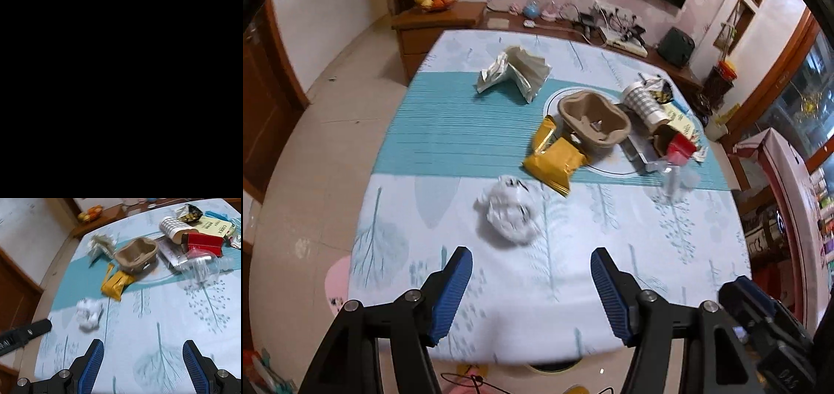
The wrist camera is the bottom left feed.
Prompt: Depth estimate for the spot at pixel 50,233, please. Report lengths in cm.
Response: Approximately 243.9 cm.

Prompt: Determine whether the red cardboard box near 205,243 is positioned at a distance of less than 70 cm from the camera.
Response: Yep

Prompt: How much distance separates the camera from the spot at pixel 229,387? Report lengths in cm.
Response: I'd say 5.5 cm.

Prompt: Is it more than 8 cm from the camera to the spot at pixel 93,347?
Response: Yep

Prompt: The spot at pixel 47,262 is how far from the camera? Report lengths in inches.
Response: Around 93.6 in.

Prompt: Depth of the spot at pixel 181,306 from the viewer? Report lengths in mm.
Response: Looks like 279 mm.

